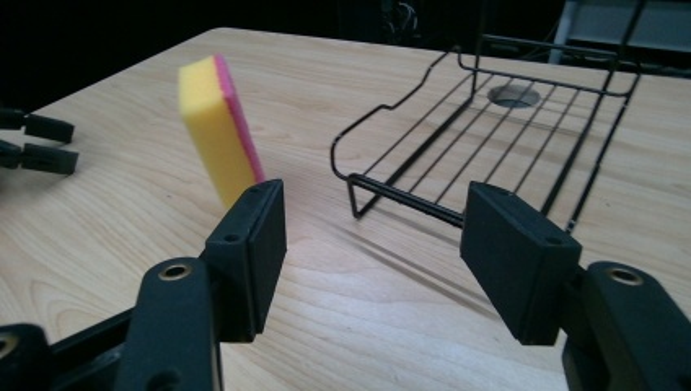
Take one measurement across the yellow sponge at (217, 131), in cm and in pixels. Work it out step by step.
True size ≈ 2.8 cm
Edges: (194, 141), (244, 122)
Size in pixels = √((244 − 194)² + (141 − 122)²) = 53 px
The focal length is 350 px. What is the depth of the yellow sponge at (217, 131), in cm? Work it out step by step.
Depth = focal length × true size ÷ size in pixels = 350 × 2.8 ÷ 53 = 18.5 cm
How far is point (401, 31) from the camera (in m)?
1.660
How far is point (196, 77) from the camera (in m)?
0.206
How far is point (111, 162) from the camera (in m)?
0.357
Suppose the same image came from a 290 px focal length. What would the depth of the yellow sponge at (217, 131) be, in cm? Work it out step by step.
Depth = focal length × true size ÷ size in pixels = 290 × 2.8 ÷ 53 = 15.3 cm
